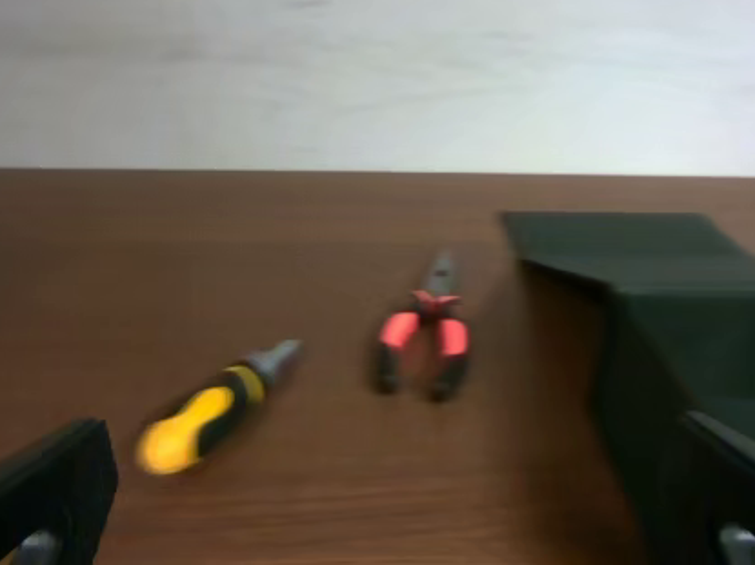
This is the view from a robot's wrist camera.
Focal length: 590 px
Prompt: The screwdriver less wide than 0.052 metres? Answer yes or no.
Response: yes

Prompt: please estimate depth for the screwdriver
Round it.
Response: Maybe 0.27 metres.

